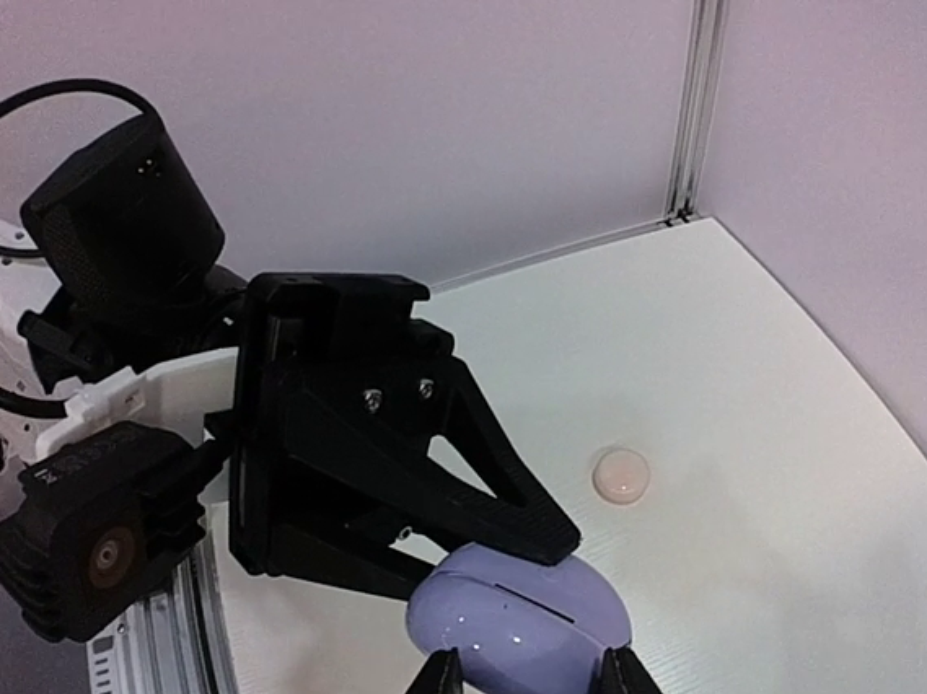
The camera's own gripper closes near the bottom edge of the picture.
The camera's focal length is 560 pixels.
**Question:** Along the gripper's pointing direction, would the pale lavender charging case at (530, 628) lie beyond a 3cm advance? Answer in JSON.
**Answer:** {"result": false}

